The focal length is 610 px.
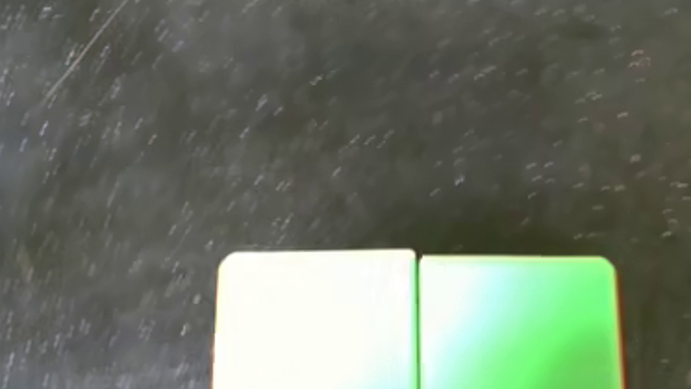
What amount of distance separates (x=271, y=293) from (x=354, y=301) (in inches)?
0.45

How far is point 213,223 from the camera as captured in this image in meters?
0.139

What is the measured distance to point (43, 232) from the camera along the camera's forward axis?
14.4 centimetres

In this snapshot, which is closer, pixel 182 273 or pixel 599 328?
pixel 599 328

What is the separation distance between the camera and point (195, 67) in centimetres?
14.8

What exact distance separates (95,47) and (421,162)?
0.082m

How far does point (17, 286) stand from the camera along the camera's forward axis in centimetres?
14.2

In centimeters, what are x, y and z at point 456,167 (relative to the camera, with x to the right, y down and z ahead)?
(2.5, -0.6, 13.4)

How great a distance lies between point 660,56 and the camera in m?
0.133

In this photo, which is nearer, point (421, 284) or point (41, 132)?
point (421, 284)

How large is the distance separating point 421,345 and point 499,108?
0.073 meters

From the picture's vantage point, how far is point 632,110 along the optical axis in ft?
0.430

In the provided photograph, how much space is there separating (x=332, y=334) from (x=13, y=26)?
0.123 m

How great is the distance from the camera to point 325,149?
13.9 cm

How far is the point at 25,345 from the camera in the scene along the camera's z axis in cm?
13.9

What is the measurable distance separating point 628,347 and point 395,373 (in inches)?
2.69

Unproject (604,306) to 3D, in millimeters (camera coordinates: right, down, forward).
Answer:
(35, 15, 77)

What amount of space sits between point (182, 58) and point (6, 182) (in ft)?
0.160

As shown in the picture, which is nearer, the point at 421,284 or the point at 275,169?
the point at 421,284

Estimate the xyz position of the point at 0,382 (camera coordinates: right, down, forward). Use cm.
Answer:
(-7.4, 4.1, 13.8)

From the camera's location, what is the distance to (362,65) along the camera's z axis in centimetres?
14.2
